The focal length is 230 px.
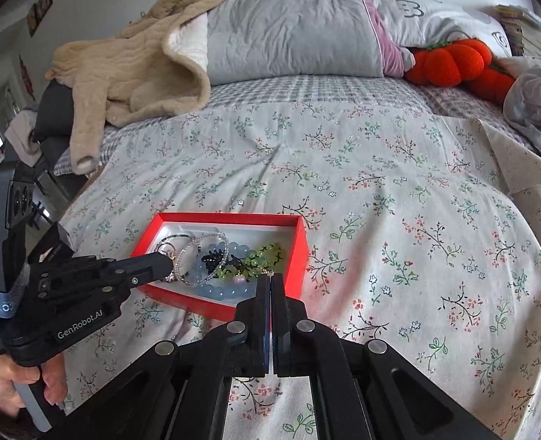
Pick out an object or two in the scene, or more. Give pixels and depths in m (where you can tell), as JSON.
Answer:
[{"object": "orange plush pumpkin", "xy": [450, 61]}, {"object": "red box", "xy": [293, 265], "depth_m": 0.178}, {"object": "beige garment", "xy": [128, 70], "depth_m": 0.718}, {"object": "floral bed", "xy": [390, 194], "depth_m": 0.267}, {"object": "grey pillow", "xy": [297, 29], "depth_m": 0.515}]

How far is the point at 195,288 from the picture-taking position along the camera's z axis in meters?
0.196

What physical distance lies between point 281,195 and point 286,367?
254 mm

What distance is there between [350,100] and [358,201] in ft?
0.907

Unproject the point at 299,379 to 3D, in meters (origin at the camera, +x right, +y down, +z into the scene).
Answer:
(0.024, 0.132, 0.157)

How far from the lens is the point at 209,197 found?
0.334 m

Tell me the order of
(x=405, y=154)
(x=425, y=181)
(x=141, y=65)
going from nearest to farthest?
(x=425, y=181) → (x=405, y=154) → (x=141, y=65)

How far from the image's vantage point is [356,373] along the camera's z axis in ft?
0.199

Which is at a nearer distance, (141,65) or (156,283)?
(156,283)

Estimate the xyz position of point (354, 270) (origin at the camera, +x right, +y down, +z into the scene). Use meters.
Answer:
(0.083, 0.050, 0.214)

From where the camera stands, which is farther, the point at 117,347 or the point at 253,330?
the point at 117,347

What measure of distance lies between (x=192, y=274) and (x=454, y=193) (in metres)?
0.346

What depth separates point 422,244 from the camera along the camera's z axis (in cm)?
21.5

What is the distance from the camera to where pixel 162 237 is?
257 mm

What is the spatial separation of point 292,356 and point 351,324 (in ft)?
0.446

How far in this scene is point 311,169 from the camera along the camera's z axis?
333mm

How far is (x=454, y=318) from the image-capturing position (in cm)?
15.1

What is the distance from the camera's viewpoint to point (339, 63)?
0.545 meters
